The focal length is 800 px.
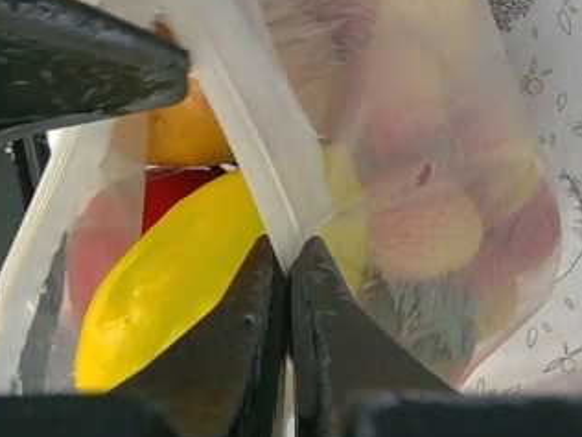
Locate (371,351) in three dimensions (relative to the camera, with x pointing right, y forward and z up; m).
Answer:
(0.009, 0.089, -0.014)

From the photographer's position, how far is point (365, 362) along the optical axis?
8.5 cm

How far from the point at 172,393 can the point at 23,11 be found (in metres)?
0.062

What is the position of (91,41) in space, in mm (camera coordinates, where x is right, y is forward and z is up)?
(-30, 118, 27)

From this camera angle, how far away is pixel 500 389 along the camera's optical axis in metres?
0.388

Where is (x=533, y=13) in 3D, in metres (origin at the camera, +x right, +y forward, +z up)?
(0.111, 0.359, 0.094)

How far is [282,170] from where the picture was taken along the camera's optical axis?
144 mm

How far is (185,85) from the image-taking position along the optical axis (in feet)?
0.454

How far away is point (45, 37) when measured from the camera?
0.371 feet

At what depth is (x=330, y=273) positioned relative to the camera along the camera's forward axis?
11.6 cm

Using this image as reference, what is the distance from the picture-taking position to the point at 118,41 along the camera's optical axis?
0.401 ft

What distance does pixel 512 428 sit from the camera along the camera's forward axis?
0.110ft

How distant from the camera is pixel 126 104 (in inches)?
5.35
